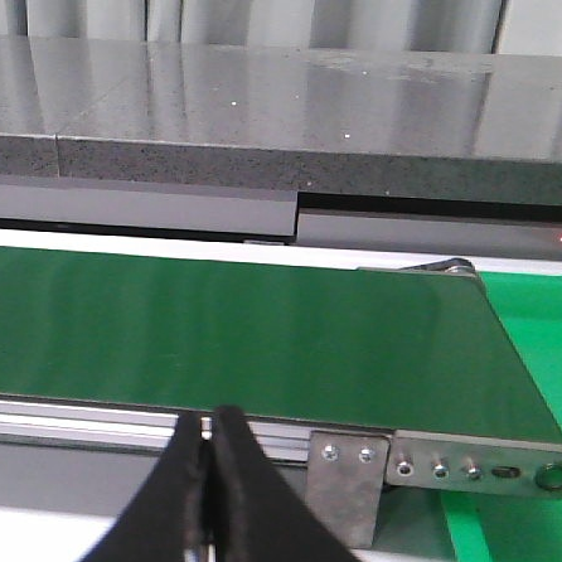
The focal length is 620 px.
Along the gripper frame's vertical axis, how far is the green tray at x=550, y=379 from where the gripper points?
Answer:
down 13.2 centimetres
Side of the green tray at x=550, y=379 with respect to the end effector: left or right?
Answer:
right
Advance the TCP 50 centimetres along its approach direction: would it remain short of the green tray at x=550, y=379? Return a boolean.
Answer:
false
